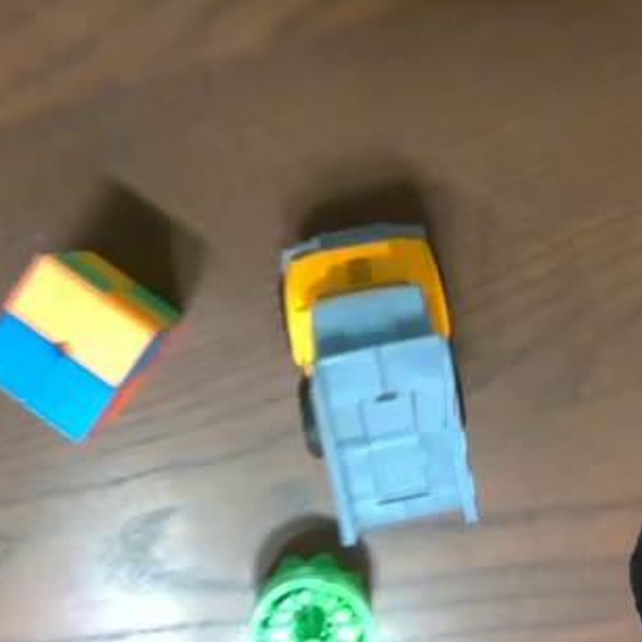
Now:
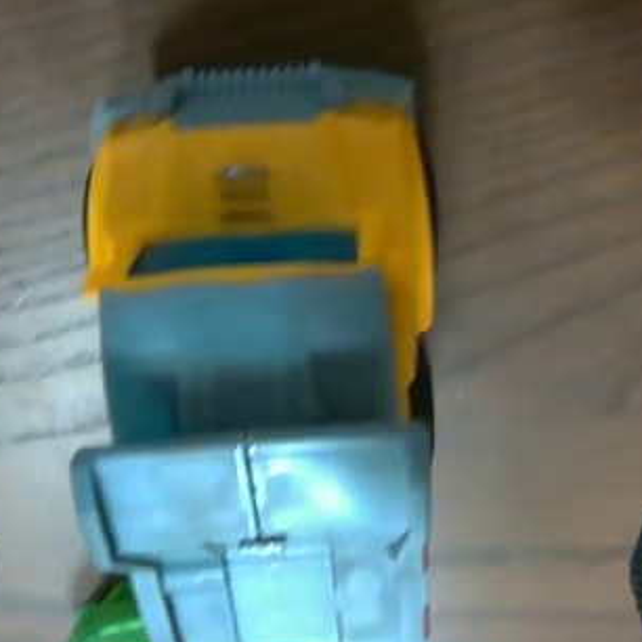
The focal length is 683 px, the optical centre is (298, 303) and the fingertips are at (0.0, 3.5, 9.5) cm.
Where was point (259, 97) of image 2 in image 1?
[357, 237]
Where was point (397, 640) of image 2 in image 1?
[457, 489]
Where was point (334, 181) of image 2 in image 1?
[396, 265]
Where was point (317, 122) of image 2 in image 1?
[383, 242]
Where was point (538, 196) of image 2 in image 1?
[500, 281]
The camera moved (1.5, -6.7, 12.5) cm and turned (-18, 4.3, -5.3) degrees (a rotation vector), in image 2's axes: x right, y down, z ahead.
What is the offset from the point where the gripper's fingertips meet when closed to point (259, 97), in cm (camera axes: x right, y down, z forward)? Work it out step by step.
Same point in image 1: (357, 237)
Lens distortion: small
Corrected for the turn = (357, 237) rotated by (18, -4.3, 5.3) degrees = (325, 11)
Shift in y = 11 - 97 = -86 px
Pixels from centre = 11 - 303 = -292 px
Depth = (focal length · move down - pixels from centre · move ahead) / shift = (683 · (-6.7) - (-292) · 12.5) / (-86) = (-4576.1 - (-3650)) / (-86) = -926.1 / (-86) = 10.8 cm
Right of the camera = (x - centre x) · depth / focal length = (259 - 298) · 10.8 / 683 = -0.6 cm
Down from the camera = (y - centre y) · depth / focal length = (97 - 303) · 10.8 / 683 = -3.3 cm
Offset = (right, down, depth) - fingertips = (-0.6, -3.3, 10.8) - (0.0, 3.5, 9.5) = (-0.6, -6.8, 1.3) cm
Between the fingers? no
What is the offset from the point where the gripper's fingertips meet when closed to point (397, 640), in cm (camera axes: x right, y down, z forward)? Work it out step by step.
Same point in image 1: (457, 489)
Lens distortion: small
Corrected for the turn = (457, 489) rotated by (18, -4.3, 5.3) degrees = (392, 280)
Shift in y = 280 - 640 = -360 px
Pixels from centre = 280 - 303 = -23 px
Depth = (focal length · move down - pixels from centre · move ahead) / shift = (683 · (-6.7) - (-23) · 12.5) / (-360) = (-4576.1 - (-287.5)) / (-360) = -4288.6 / (-360) = 11.9 cm
Right of the camera = (x - centre x) · depth / focal length = (397 - 298) · 11.9 / 683 = 1.7 cm
Down from the camera = (y - centre y) · depth / focal length = (640 - 303) · 11.9 / 683 = 5.9 cm
Offset = (right, down, depth) - fingertips = (1.7, 5.9, 11.9) - (0.0, 3.5, 9.5) = (1.7, 2.4, 2.4) cm
Between the fingers? no
